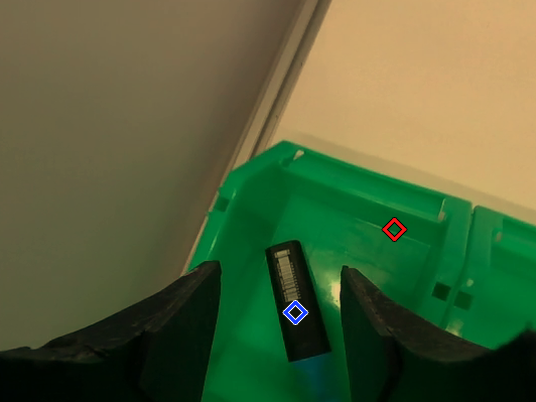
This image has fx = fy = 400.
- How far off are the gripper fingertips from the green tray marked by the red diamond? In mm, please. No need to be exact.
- 119 mm.
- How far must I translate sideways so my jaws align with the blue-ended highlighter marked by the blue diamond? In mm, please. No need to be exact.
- 7 mm to the right.
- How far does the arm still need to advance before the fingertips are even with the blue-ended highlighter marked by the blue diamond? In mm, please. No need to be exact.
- 32 mm.
